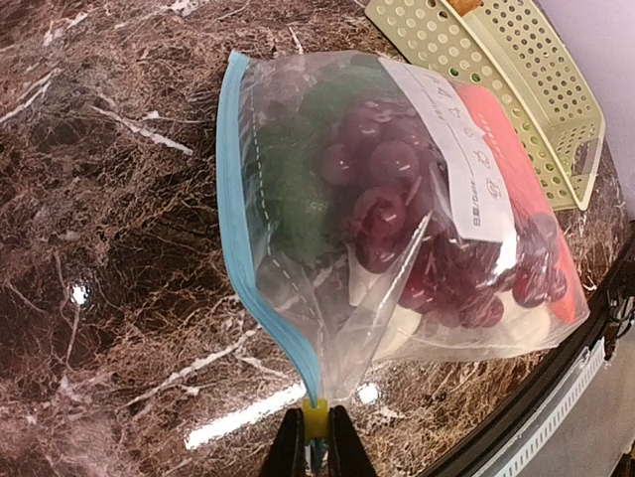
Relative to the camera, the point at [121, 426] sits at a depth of 7.0 inches.
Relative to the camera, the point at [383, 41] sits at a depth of 11.4 inches.
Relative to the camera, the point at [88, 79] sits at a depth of 7.7 inches.
